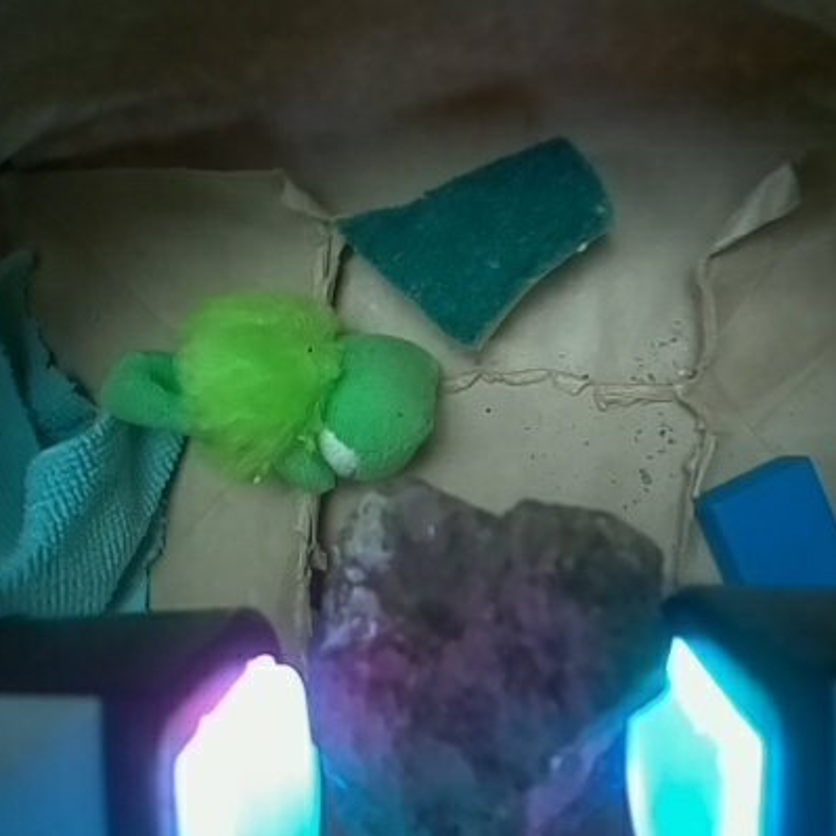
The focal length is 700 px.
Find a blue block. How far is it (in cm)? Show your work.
Pixel: (767, 522)
Endpoints: (719, 563), (832, 516)
Size in the image = √((832 - 719)² + (563 - 516)²) = 122 px
Real size ≈ 3.0 cm
Depth = focal length · real size / size in the image = 700 · 3.0 / 122 = 17.2 cm
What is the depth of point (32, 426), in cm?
17.3
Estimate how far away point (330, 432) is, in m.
0.152
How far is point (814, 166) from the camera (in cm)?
17.3
